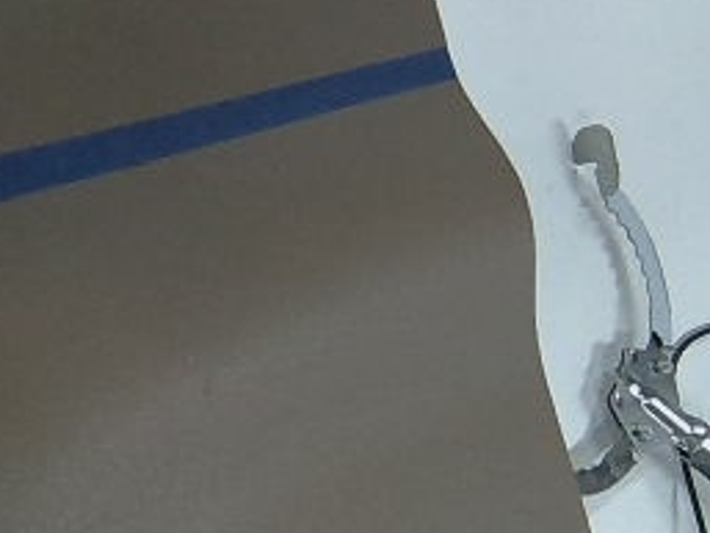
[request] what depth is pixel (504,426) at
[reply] 388mm
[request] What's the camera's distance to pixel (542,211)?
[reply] 604mm
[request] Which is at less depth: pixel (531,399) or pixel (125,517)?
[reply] pixel (125,517)
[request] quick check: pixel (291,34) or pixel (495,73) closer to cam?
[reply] pixel (291,34)
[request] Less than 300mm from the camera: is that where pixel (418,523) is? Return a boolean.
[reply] false
